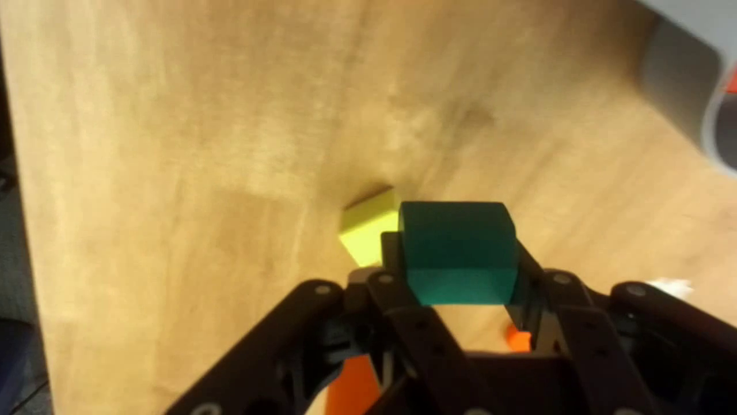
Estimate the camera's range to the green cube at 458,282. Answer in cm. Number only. 14.1
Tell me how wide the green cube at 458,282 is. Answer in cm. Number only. 4.0
